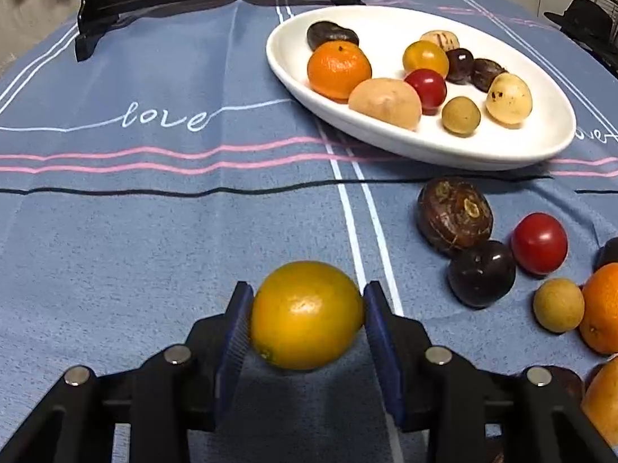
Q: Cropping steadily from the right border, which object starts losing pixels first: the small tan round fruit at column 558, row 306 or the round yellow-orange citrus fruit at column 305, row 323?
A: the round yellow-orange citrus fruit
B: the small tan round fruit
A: B
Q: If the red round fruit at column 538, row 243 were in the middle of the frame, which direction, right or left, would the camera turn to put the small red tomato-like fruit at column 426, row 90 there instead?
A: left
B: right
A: A
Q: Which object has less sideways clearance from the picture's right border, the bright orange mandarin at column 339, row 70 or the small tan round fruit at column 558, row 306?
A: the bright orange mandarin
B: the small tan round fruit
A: B
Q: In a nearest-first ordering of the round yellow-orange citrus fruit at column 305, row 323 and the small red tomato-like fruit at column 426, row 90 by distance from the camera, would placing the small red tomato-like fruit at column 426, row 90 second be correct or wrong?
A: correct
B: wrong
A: A
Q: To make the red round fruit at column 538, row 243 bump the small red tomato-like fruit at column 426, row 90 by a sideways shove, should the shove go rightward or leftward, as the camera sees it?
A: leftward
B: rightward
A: A
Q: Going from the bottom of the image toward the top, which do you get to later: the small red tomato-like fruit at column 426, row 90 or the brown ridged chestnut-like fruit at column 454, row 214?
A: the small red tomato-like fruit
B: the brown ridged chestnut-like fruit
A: A
